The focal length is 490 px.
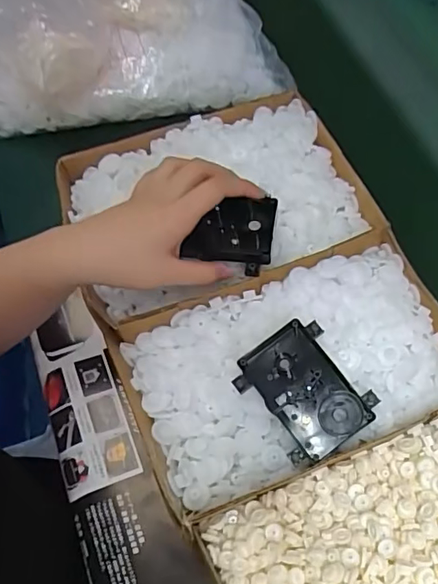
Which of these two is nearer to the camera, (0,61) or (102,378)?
(102,378)

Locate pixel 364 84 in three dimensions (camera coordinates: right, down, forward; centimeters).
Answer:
(23.5, -32.2, 81.5)

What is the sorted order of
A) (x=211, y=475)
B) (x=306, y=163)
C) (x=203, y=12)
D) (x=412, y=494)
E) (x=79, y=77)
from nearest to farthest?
(x=412, y=494), (x=211, y=475), (x=306, y=163), (x=79, y=77), (x=203, y=12)

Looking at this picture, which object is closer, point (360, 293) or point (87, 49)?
point (360, 293)

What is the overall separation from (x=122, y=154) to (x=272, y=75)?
210 millimetres

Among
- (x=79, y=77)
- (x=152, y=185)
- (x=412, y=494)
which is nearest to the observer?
(x=412, y=494)

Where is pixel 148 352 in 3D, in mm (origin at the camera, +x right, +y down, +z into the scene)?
(-57, 53, 416)

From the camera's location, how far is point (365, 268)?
17.01 inches

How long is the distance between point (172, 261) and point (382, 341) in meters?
0.182

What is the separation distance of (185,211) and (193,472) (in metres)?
0.202

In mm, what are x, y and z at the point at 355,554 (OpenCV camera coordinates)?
(93, 182, 302)

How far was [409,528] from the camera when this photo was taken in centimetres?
30.7

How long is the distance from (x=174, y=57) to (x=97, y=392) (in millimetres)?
358

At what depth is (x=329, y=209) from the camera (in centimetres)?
47.5

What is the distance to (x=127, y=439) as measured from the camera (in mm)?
415

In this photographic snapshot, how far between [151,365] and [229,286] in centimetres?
9.3

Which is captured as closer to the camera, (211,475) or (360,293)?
(211,475)

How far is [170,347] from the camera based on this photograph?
1.362ft

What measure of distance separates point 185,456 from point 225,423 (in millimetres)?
41

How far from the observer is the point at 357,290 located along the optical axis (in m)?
0.416

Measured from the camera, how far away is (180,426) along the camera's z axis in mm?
389

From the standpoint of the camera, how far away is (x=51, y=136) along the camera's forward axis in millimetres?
594

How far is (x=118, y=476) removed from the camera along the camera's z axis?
0.396 meters
